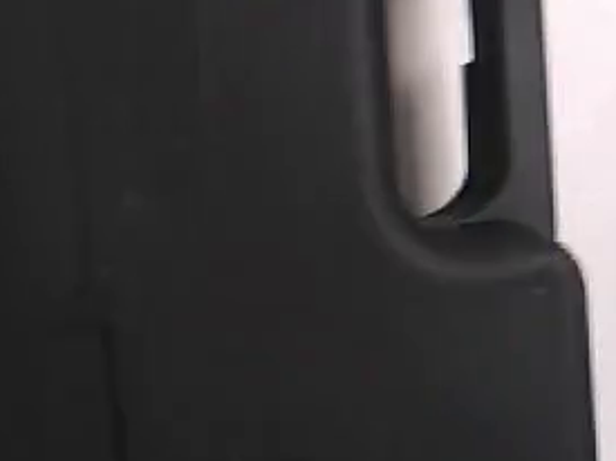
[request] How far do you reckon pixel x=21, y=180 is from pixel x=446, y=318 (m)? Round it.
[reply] 0.09 m
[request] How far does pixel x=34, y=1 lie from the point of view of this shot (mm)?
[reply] 196 mm
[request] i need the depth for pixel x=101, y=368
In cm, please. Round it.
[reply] 20 cm
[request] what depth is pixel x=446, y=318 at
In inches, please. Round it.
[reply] 9 in
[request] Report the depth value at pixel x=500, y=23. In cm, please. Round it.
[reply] 24 cm
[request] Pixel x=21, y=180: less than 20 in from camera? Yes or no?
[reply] yes
